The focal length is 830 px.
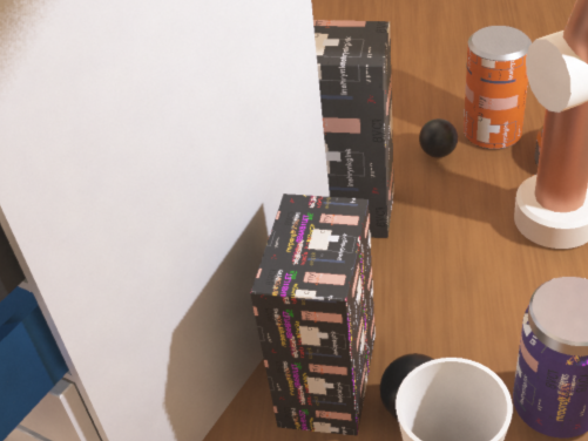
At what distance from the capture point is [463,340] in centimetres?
72.3

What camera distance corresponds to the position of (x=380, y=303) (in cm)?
76.5

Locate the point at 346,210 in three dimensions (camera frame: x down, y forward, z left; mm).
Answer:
(-7, 618, -39)

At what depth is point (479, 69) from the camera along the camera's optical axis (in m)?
0.847

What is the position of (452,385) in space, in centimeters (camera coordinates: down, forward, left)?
(12.0, 59.7, -11.5)

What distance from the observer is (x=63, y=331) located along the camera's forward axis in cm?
49.0

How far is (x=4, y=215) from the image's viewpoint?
1.396 ft

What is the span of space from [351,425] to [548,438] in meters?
0.157

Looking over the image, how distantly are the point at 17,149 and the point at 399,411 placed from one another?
0.297 metres

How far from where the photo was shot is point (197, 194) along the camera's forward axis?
1.861ft

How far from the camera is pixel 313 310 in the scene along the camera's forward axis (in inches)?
22.32

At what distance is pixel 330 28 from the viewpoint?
739mm
